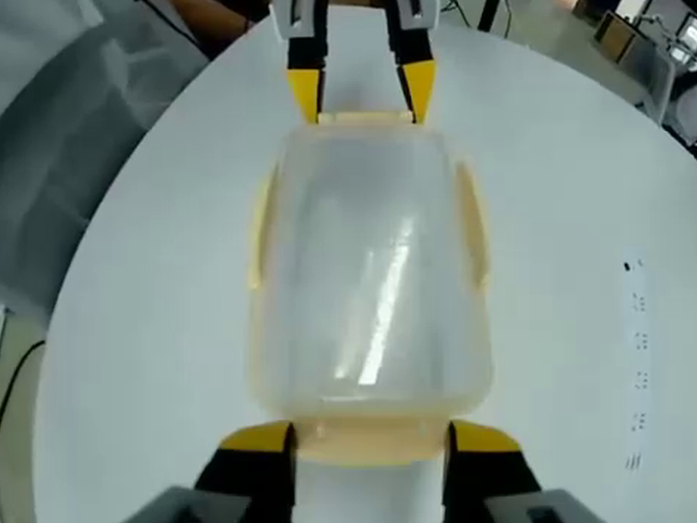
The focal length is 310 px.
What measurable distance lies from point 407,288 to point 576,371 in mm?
173

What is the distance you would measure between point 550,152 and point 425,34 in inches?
9.73

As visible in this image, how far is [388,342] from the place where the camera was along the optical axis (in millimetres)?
173

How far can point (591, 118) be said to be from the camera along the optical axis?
0.35 m

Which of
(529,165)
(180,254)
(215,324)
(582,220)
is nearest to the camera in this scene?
(215,324)

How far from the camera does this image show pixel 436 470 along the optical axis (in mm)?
170

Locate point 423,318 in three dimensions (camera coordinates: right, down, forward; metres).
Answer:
(0.044, 0.034, 0.178)

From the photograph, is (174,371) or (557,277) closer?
(174,371)

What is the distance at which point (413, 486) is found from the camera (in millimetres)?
166

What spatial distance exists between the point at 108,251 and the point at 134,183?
0.08m

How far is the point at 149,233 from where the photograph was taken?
0.24 meters

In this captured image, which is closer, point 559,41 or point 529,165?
point 529,165

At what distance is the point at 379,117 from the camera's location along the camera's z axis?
19.3 centimetres

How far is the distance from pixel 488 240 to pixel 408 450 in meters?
0.19

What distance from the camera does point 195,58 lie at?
364mm

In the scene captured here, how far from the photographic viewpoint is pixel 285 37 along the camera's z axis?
15.5 centimetres

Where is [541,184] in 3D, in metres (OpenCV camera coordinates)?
(0.203, -0.084, 0.276)

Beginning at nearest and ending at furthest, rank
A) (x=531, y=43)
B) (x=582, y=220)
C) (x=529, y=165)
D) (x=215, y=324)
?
(x=215, y=324), (x=582, y=220), (x=529, y=165), (x=531, y=43)

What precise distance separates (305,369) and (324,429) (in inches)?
2.49

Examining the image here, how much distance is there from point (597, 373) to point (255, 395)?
283mm

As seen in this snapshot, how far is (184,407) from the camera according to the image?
18.5 centimetres

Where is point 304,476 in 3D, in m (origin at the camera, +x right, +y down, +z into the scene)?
(-0.032, 0.143, 0.169)

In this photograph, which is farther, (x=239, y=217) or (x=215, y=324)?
(x=239, y=217)
